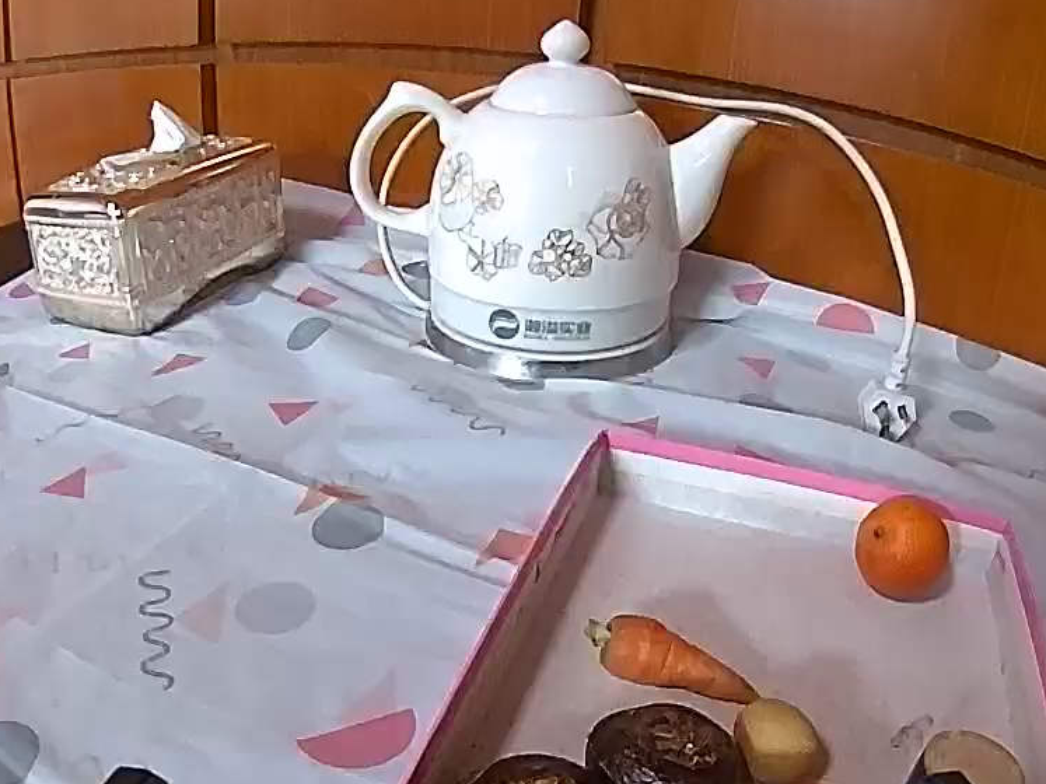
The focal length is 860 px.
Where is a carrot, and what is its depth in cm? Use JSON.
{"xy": [670, 657], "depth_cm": 27.3}
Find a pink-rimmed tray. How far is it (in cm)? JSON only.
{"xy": [499, 643], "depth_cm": 26.7}
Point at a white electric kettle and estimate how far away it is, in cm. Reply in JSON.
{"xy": [551, 214], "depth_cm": 42.6}
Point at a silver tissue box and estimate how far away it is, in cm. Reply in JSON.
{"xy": [153, 230], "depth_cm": 49.2}
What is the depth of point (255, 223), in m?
0.582
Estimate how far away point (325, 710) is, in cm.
26.8
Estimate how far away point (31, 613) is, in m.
0.292
